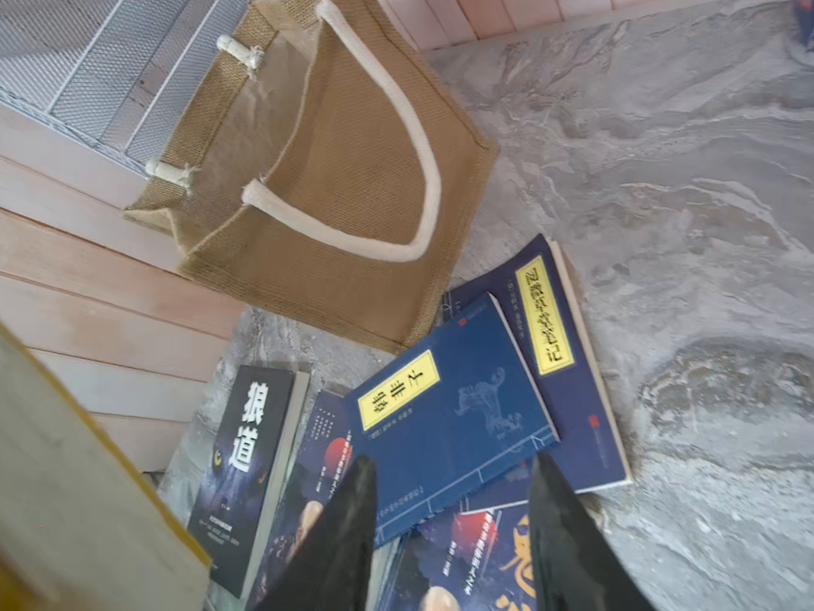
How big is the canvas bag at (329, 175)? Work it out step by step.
True size ≈ 22.4 cm
Edge pixels: (257, 306), (405, 41)
Size in the image = √((405 − 257)² + (306 − 41)²) = 304 px
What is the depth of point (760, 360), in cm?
26.3
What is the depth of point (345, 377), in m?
0.465
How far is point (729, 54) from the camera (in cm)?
35.6
